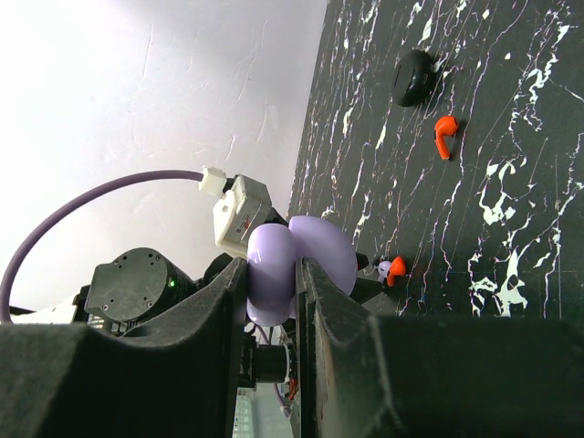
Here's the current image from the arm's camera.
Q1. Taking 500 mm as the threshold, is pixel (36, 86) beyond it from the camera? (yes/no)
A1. Yes.

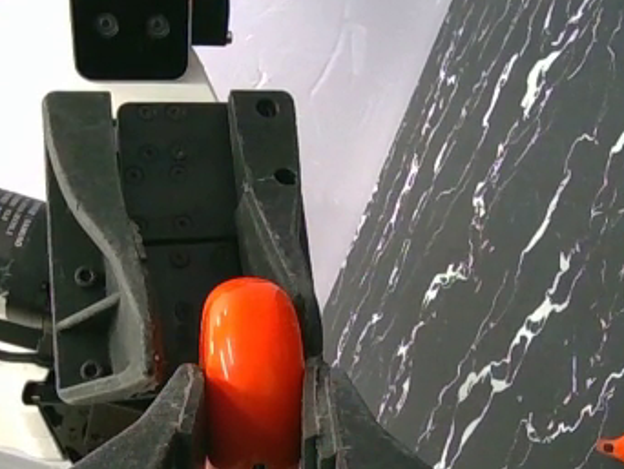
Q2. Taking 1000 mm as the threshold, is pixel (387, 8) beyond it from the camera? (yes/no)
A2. No.

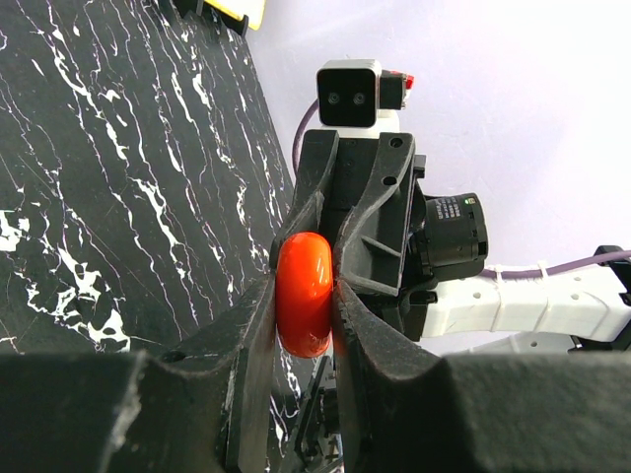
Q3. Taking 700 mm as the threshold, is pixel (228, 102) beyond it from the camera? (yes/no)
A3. No.

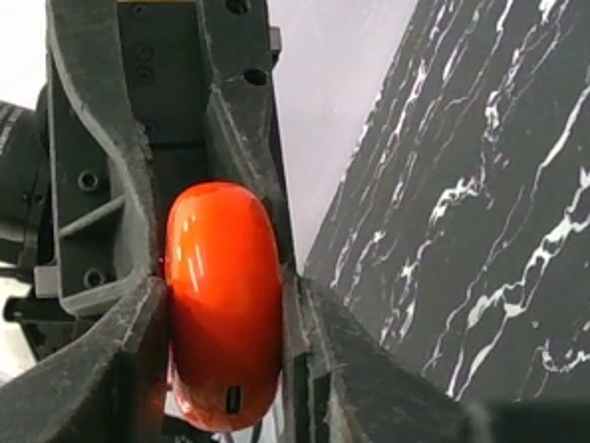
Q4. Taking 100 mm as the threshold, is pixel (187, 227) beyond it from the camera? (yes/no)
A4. Yes.

